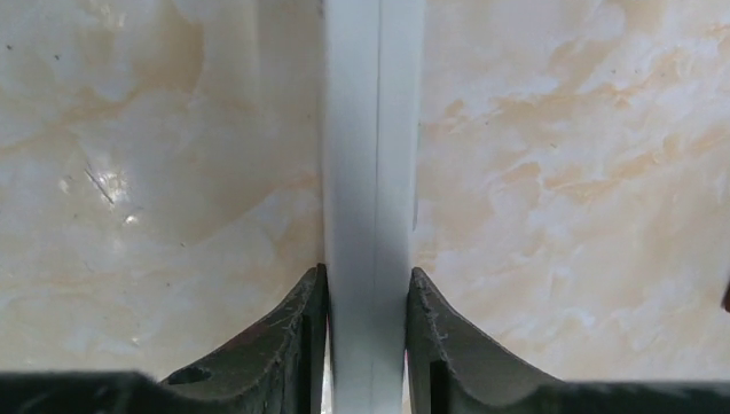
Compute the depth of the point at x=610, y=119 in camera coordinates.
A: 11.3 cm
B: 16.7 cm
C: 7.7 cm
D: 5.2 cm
B
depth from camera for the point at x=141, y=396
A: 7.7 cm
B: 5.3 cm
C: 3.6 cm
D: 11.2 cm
C
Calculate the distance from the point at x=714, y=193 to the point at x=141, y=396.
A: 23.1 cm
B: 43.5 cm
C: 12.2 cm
A
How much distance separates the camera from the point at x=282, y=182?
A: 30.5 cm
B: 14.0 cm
B
